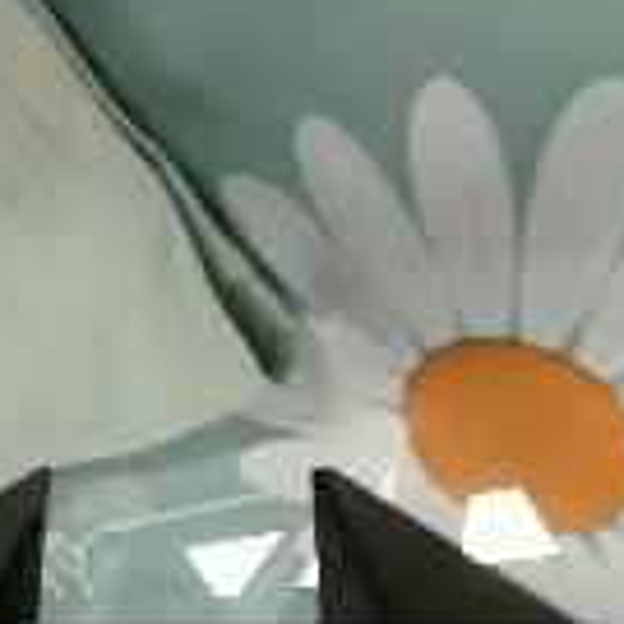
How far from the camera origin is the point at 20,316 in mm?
237

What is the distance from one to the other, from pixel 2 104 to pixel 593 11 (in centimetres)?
11.2

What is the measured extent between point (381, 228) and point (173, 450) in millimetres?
87

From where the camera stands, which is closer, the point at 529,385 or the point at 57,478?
the point at 529,385

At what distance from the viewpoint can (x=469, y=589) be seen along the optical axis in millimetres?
146

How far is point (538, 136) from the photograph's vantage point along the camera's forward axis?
0.16 m

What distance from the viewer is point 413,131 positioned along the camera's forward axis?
0.17 metres

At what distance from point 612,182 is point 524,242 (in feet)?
0.06

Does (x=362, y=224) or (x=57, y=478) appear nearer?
(x=362, y=224)

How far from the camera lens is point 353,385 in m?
0.20

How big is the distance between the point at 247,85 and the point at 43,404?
0.363 ft

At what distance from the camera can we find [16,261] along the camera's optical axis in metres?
0.23

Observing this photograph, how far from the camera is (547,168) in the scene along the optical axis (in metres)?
0.17

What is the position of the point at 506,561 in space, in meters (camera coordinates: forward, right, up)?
(0.215, 0.037, -0.049)

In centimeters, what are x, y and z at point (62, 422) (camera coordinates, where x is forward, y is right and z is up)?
(25.3, -6.0, -2.7)

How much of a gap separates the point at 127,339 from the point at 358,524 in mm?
77

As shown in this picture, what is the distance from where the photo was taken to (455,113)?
0.540 feet

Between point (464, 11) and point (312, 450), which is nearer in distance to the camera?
point (464, 11)

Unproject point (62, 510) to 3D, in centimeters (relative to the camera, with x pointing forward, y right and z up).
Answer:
(27.7, -6.6, -5.3)

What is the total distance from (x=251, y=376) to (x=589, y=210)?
0.08 metres

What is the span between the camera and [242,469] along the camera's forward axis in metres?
0.23
